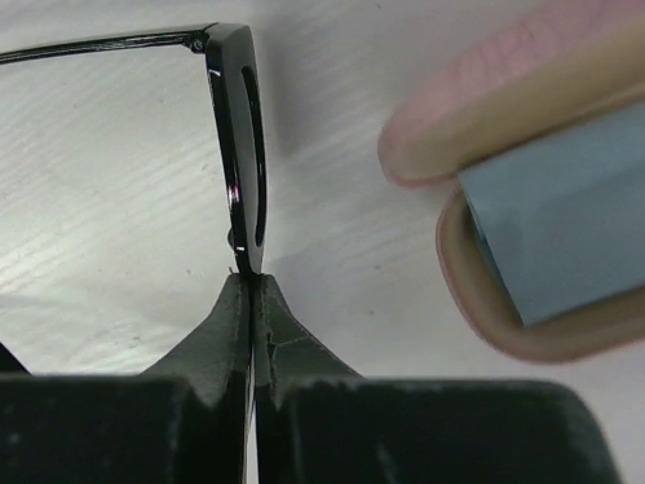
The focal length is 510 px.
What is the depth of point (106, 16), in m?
0.154
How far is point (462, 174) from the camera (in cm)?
15.3
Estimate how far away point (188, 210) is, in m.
0.184
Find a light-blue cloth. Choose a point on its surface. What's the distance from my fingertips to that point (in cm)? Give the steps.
Where the fingertips would meet: at (253, 284), depth ≈ 14.9 cm
Light-blue cloth: at (571, 209), depth ≈ 14.2 cm
Ahead = object depth − fingertip depth = 14.2 − 14.9 = -0.7 cm
Right of the fingertips ≈ 9.0 cm
Down from the fingertips ≈ -2.2 cm
Distance = √(ahead² + right² + down²) = √((-0.7)² + 9.0² + (-2.2)²) = 9.3 cm
